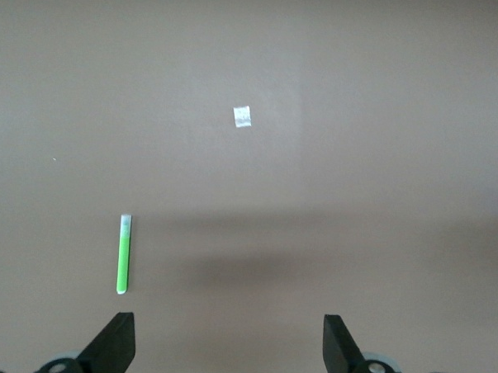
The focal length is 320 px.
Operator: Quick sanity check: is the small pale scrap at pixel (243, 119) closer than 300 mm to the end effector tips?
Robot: No.
